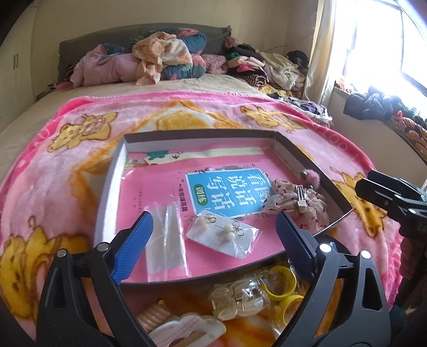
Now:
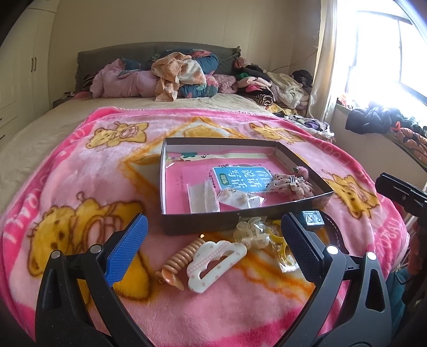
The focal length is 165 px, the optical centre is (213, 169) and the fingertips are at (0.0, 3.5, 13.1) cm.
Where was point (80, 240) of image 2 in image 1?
[30, 288]
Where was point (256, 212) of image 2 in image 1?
[246, 269]
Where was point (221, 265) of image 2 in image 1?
out of view
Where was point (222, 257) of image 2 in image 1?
[191, 338]
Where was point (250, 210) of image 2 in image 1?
[235, 270]
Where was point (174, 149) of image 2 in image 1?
[138, 147]
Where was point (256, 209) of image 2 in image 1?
[245, 267]
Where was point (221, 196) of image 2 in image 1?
[193, 227]
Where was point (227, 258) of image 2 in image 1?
[197, 341]
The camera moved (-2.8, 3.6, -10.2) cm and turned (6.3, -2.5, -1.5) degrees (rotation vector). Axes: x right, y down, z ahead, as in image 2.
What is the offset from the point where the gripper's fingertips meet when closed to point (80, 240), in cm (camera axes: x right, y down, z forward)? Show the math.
In image 1: (30, 288)
Lens distortion: too large to triangulate
Depth by eye ≈ 14.5 cm
Right of the camera ≈ -17.0 cm
Down from the camera ≈ 9.1 cm
Offset = (right, down, depth) − fingertips = (-17.0, 9.1, 14.5) − (0.0, 3.5, 13.1) = (-17.0, 5.6, 1.4) cm
Is that point where the fingertips would close? no
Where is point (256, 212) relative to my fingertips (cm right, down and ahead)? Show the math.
In image 1: (246, 269)
Lens distortion: too large to triangulate
Depth by eye ≈ 20.2 cm
Right of the camera ≈ 5.6 cm
Down from the camera ≈ 5.5 cm
Offset = (right, down, depth) − fingertips = (5.6, 5.5, 20.2) − (0.0, 3.5, 13.1) = (5.6, 2.0, 7.1) cm
Is that point where the fingertips would close? no
